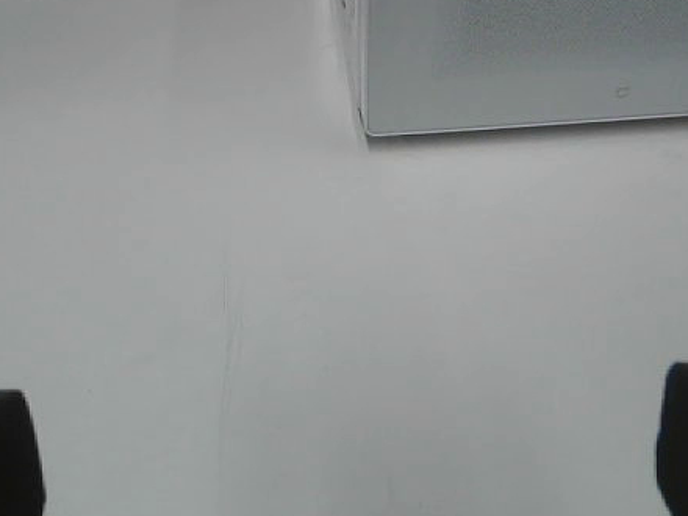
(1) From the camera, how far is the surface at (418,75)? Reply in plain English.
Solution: In camera coordinates, the surface at (418,75) has a depth of 48.6 cm.
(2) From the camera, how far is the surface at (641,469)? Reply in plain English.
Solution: In camera coordinates, the surface at (641,469) has a depth of 38.5 cm.
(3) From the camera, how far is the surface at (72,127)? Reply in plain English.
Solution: In camera coordinates, the surface at (72,127) has a depth of 57.3 cm.
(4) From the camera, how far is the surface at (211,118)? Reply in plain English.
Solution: In camera coordinates, the surface at (211,118) has a depth of 57.5 cm.
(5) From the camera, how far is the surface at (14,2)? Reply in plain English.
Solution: In camera coordinates, the surface at (14,2) has a depth of 69.0 cm.
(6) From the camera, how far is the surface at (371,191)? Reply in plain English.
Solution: In camera coordinates, the surface at (371,191) has a depth of 51.8 cm.
